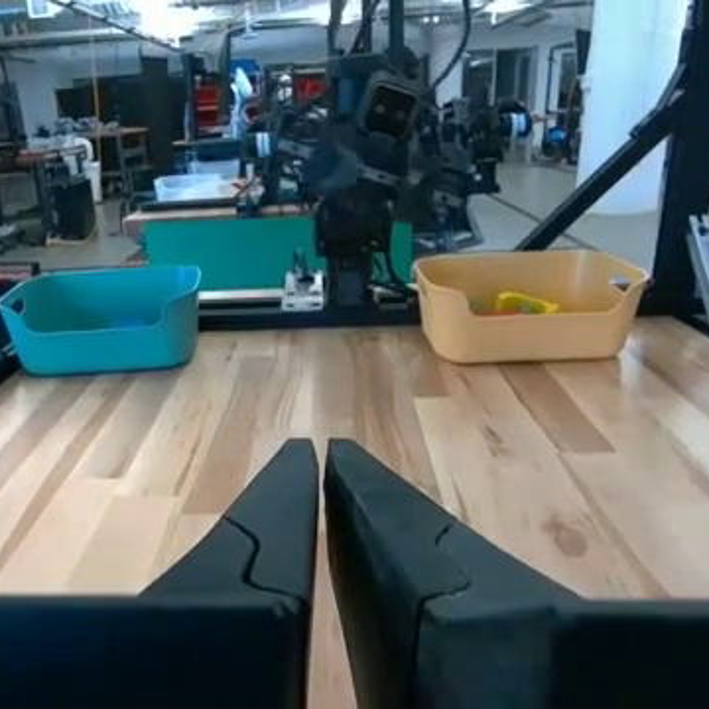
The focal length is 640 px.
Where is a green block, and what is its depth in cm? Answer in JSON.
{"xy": [243, 247], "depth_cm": 170.5}
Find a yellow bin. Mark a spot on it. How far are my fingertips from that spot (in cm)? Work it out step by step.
Where the fingertips would meet: at (325, 471), depth ≈ 11.0 cm
Yellow bin: at (587, 282), depth ≈ 68.7 cm
Ahead = object depth - fingertip depth = 68.7 - 11.0 = 57.7 cm
Right of the fingertips ≈ 33.8 cm
Down from the fingertips ≈ -10.3 cm
Straight-line distance = √(ahead² + right² + down²) = √(57.7² + 33.8² + (-10.3)²) = 67.7 cm
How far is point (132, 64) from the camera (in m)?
4.253
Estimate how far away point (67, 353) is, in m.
0.664
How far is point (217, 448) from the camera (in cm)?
50.3
